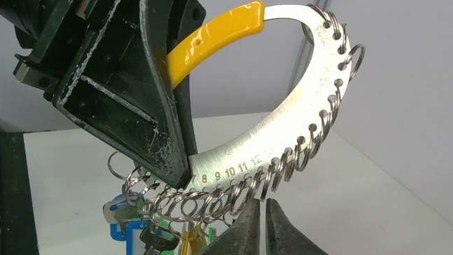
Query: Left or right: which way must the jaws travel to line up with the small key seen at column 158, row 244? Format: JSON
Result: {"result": "left"}
